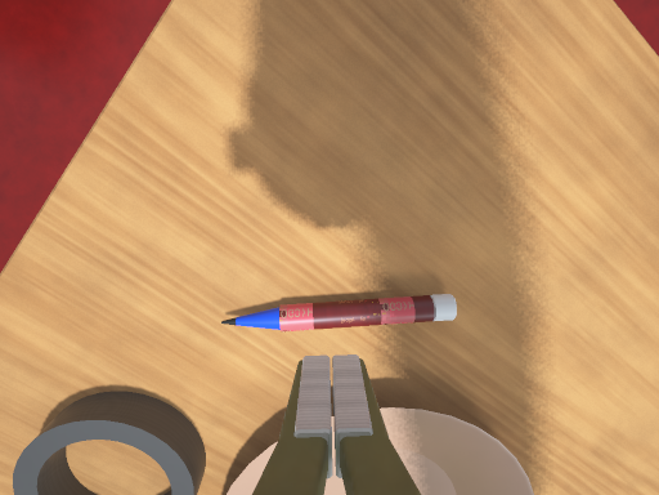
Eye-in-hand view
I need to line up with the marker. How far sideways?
right 0.5 inches
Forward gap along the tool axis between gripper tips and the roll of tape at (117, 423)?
2.9 inches
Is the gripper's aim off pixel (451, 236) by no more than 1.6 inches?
no
